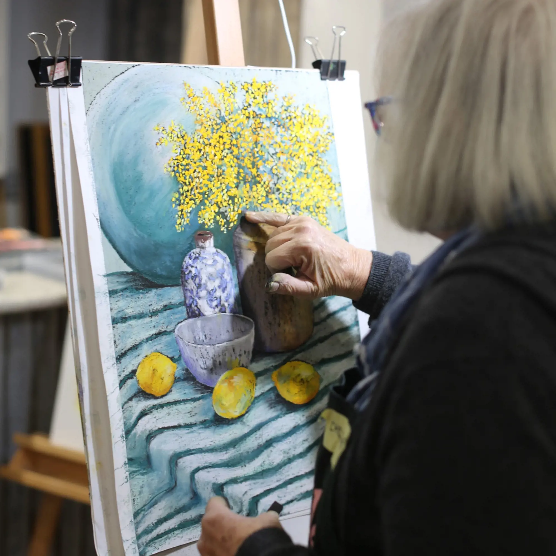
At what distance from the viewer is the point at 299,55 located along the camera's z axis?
205 centimetres

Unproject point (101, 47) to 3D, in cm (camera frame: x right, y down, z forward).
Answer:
(-125, -163, 426)

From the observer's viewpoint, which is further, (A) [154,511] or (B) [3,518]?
(B) [3,518]

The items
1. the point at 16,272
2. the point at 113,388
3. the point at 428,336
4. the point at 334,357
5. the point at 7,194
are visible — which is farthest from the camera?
the point at 7,194

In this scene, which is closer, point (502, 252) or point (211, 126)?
point (502, 252)

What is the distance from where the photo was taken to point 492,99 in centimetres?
53

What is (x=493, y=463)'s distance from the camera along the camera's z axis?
463 millimetres

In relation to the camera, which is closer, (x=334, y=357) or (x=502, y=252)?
(x=502, y=252)

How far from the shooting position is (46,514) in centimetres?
177

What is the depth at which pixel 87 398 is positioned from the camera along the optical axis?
90 cm

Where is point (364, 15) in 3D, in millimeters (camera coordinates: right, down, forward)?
(239, -727, 1668)

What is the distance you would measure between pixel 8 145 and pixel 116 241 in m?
3.46

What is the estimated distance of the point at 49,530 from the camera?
176cm

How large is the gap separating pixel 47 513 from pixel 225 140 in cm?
134

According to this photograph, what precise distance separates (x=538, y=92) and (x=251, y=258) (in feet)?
1.92

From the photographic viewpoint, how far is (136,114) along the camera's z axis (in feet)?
3.05

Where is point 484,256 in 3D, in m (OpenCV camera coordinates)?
(0.17, -0.02, 0.50)

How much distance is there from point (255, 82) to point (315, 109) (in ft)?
0.41

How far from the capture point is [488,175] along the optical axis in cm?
52

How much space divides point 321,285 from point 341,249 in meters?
0.07

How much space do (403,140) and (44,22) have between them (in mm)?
4131

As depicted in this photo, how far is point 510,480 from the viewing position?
0.46 meters

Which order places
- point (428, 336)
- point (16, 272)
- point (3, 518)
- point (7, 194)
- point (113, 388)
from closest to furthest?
point (428, 336), point (113, 388), point (3, 518), point (16, 272), point (7, 194)
